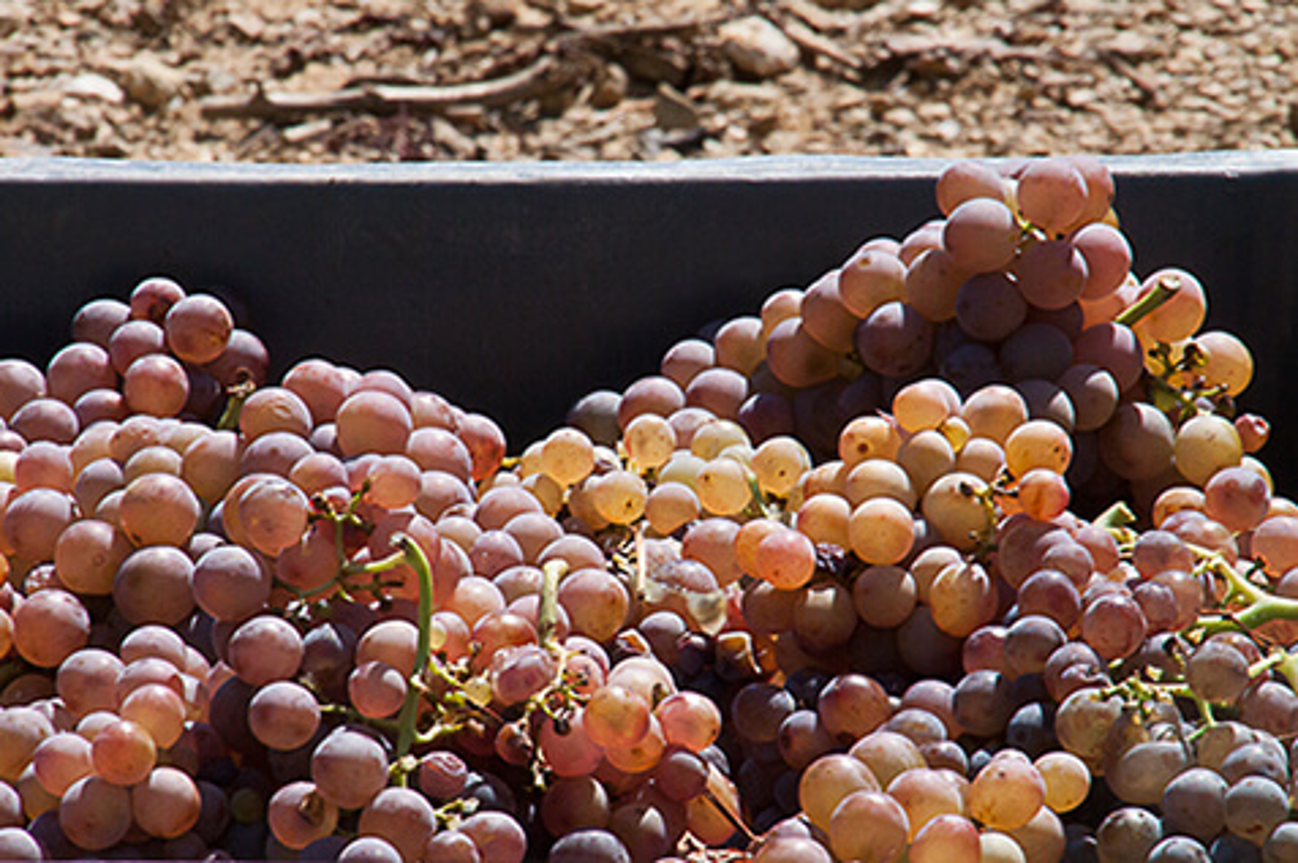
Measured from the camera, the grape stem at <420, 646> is 44.6 cm away.
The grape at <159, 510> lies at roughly 47.3 cm from the camera.
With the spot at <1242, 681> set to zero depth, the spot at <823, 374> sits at 8.8 cm.
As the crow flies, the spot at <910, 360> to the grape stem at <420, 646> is 14.2 cm.
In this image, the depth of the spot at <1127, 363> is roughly 51.6 cm.
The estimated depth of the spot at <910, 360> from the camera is 52.2 cm.
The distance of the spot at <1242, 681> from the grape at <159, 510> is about 22.3 cm.
